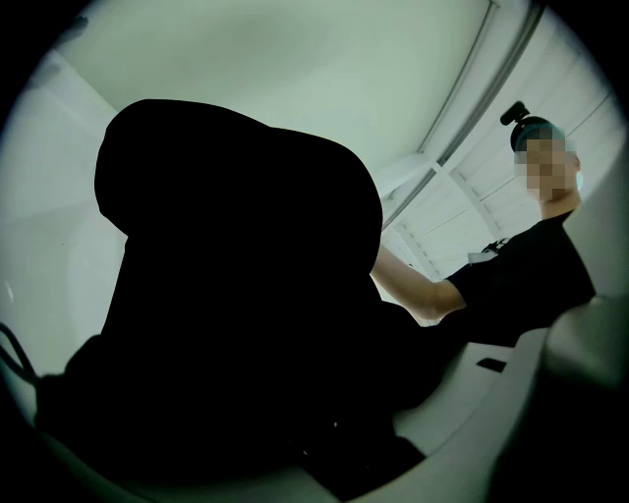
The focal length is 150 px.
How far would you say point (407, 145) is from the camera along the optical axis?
1.03m

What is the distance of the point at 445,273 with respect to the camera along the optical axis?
87.80 inches

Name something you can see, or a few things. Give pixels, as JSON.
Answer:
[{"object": "dark cloth", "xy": [236, 294]}]

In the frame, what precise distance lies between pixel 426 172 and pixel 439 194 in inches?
13.36

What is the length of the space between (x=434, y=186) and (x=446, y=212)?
16.32 inches

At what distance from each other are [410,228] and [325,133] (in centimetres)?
256.6

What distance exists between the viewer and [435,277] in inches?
96.83

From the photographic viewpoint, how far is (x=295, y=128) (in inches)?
19.09

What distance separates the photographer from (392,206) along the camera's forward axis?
85.75 inches

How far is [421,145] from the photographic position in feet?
3.75

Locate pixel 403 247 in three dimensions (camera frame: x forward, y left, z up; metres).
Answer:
(2.812, -1.827, 0.078)

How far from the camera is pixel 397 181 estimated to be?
3.985 feet

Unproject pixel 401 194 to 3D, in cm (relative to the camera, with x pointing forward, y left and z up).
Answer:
(198.3, -130.4, 86.2)

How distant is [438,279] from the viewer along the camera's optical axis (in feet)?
8.03

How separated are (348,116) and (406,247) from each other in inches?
109.29
